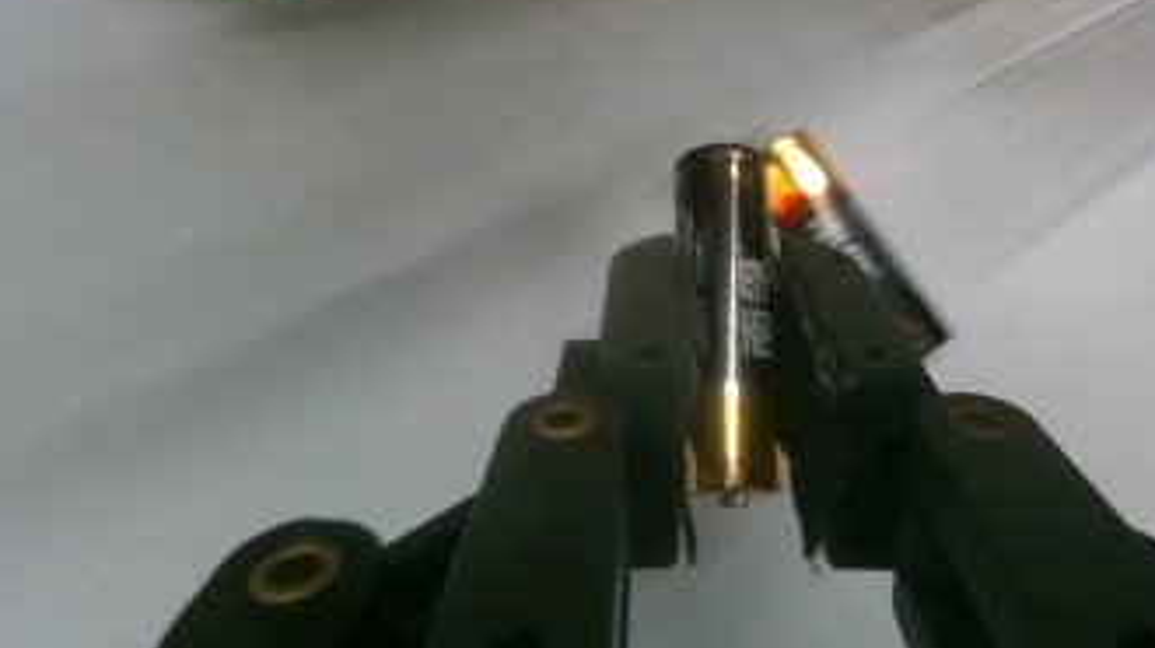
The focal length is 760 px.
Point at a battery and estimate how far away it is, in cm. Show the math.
Position in the image: (722, 222)
Edge pixels: (723, 144), (733, 505)
Size in the image = sqrt((733 - 723)**2 + (505 - 144)**2) = 361 px
Actual size ~ 4.3 cm
Distance = focal length * actual size / size in the image = 760 * 4.3 / 361 = 9.1 cm
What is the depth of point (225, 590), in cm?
5.6
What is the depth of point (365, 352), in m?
0.13
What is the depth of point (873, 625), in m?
0.13
